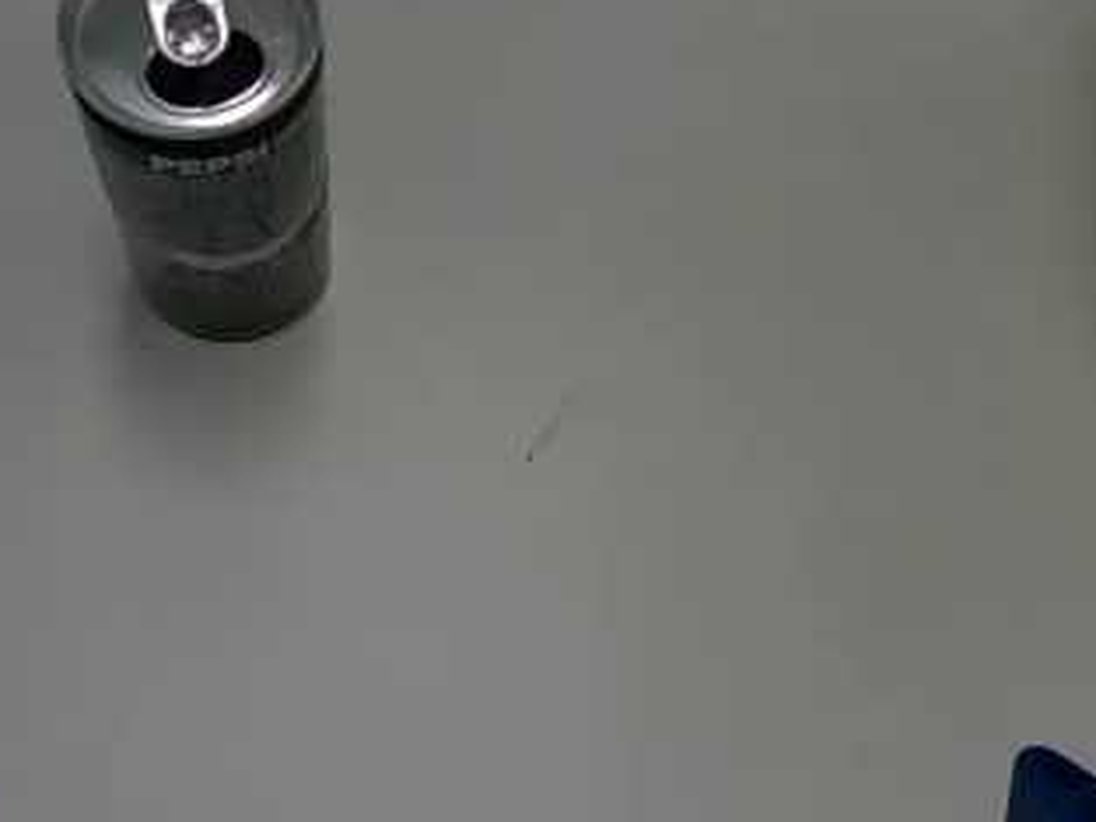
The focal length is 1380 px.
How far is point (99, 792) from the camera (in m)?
0.311
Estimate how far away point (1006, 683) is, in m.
0.346
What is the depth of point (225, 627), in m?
0.328
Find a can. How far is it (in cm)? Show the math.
Position in the image: (197, 82)
Opposite edges: (85, 135), (323, 124)
Apparent size = sqrt((323 - 85)^2 + (135 - 124)^2) = 238 px
Actual size ≈ 4.8 cm
Distance from the camera = focal length * actual size / apparent size = 1380 * 4.8 / 238 = 27.8 cm
